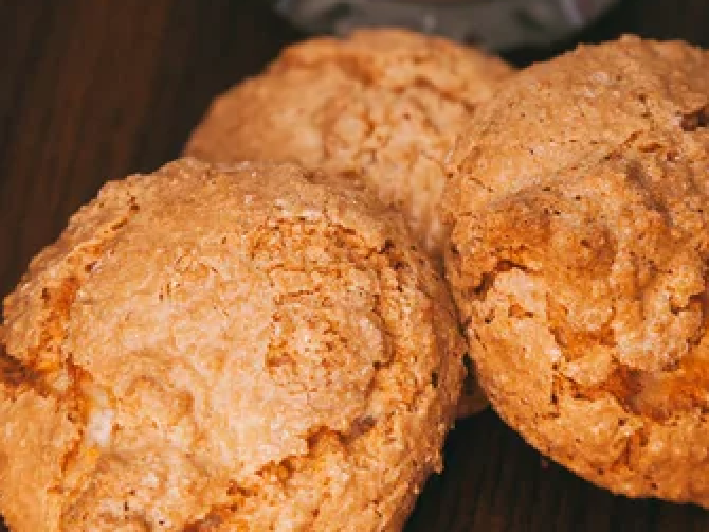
[request] the golden brown cookie near x=360, y=119 broader than 100 millimeters
[reply] Nope.
[request] How far away from the viewer does the glass base sit? Roughly is fine. Reply in plain English.
[reply] Looking through the camera, the glass base is about 476 millimeters away.
[request] Taking depth into account, what's the distance between the glass base near x=443, y=15 and the golden brown cookie near x=360, y=119? Roughly is fine. Reply in plain English.
[reply] The vector from the glass base near x=443, y=15 to the golden brown cookie near x=360, y=119 has a length of 47 millimeters.
